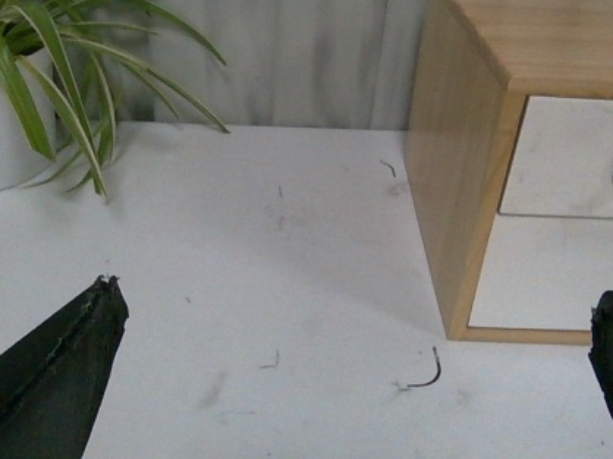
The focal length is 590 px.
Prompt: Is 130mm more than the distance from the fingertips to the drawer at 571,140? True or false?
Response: False

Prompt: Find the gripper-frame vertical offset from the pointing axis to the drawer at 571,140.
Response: 87mm down

